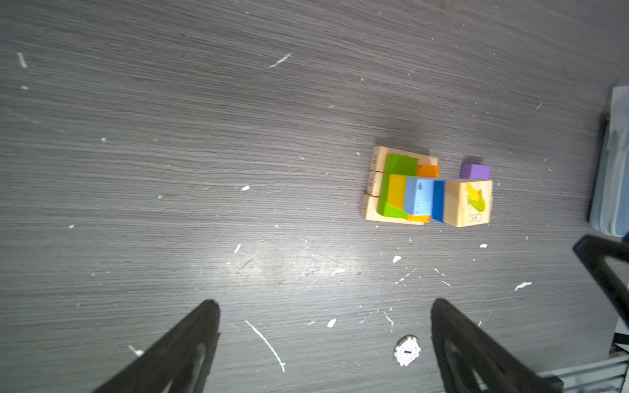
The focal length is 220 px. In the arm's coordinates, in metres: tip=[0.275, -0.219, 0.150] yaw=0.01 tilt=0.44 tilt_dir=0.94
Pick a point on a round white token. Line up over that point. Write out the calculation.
Round white token: pixel (407, 349)
Spot straight below the gripper: (282, 224)
Offset right in the image ≈ 0.158 m
Offset up in the image ≈ -0.172 m
Image right, in the arm's axes = (cos(yaw), sin(yaw)) = (cos(0.01), sin(0.01)) = (1.000, 0.010)
Image up, in the arm's axes = (-sin(yaw), cos(yaw)) = (-0.010, 1.000)
Move = offset right × image right + offset up × image up = 0.158 × (1.000, 0.010) + (-0.172) × (-0.010, 1.000) = (0.160, -0.170) m
Goal = tip + move = (0.275, -0.219) + (0.160, -0.170) = (0.435, -0.389) m
Length of the move = √(0.160² + (-0.170)²) = 0.233 m
Lined up before moving (within 0.02 m)? 0.233 ≥ 0.02, so no
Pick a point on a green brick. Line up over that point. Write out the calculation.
Green brick: pixel (398, 164)
Spot straight below the gripper: (282, 224)
Offset right in the image ≈ 0.113 m
Offset up in the image ≈ 0.058 m
Image right, in the arm's axes = (cos(yaw), sin(yaw)) = (cos(0.01), sin(0.01)) = (1.000, 0.010)
Image up, in the arm's axes = (-sin(yaw), cos(yaw)) = (-0.010, 1.000)
Move = offset right × image right + offset up × image up = 0.113 × (1.000, 0.010) + 0.058 × (-0.010, 1.000) = (0.112, 0.059) m
Goal = tip + move = (0.275, -0.219) + (0.112, 0.059) = (0.387, -0.160) m
Length of the move = √(0.112² + 0.059²) = 0.127 m
Lined up before moving (within 0.02 m)? 0.127 ≥ 0.02, so no
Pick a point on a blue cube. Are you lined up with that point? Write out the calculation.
Blue cube: pixel (420, 186)
Spot straight below the gripper: (282, 224)
Offset right in the image ≈ 0.102 m
Offset up in the image ≈ 0.042 m
Image right, in the arm's axes = (cos(yaw), sin(yaw)) = (cos(0.01), sin(0.01)) = (1.000, 0.010)
Image up, in the arm's axes = (-sin(yaw), cos(yaw)) = (-0.010, 1.000)
Move = offset right × image right + offset up × image up = 0.102 × (1.000, 0.010) + 0.042 × (-0.010, 1.000) = (0.102, 0.043) m
Goal = tip + move = (0.275, -0.219) + (0.102, 0.043) = (0.377, -0.176) m
Length of the move = √(0.102² + 0.043²) = 0.111 m
Lined up (within 0.02 m)? 0.111 ≥ 0.02, so no
